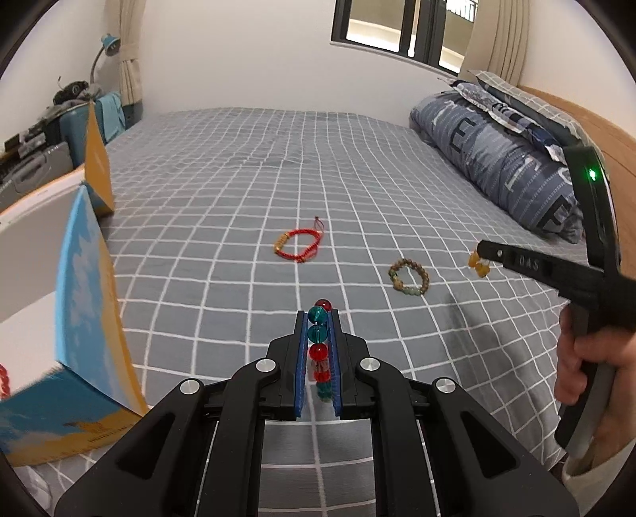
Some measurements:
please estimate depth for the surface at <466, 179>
Approx. 784mm

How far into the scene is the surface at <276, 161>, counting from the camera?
Approx. 608mm

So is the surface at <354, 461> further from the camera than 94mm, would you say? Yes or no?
Yes

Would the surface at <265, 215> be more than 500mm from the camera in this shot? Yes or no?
No

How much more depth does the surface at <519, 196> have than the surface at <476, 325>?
Approx. 270mm

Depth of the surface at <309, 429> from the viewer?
Approx. 157mm

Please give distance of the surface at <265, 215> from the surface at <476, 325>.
Approx. 350mm

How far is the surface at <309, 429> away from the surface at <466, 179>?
Approx. 968mm

